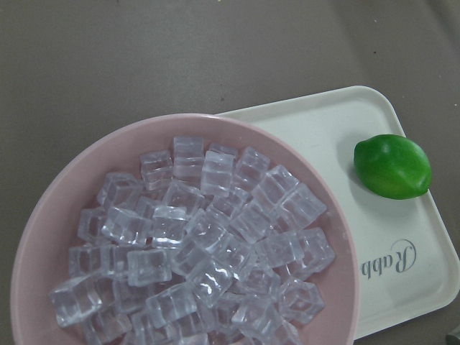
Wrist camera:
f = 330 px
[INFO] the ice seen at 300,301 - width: 1.2 in
